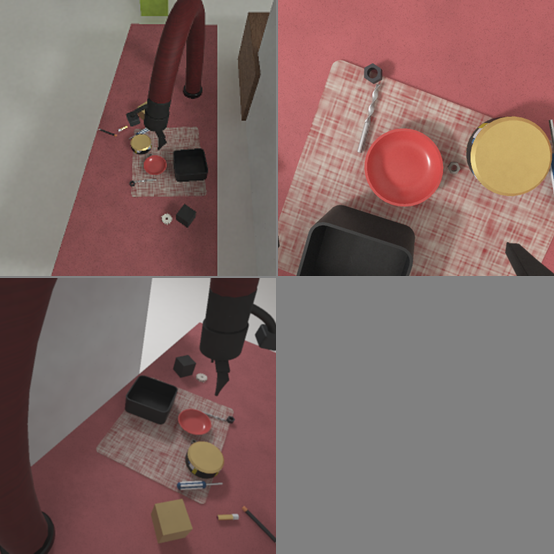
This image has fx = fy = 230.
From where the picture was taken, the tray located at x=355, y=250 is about 28.6 centimetres away.
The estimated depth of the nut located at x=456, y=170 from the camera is 27.2 centimetres.
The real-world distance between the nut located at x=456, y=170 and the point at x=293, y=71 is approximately 23.1 centimetres.
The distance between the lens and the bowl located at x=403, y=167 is 27.6 centimetres.
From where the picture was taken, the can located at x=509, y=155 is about 23.9 centimetres away.
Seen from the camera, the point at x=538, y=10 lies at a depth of 26.3 centimetres.
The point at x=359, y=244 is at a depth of 28.6 centimetres.
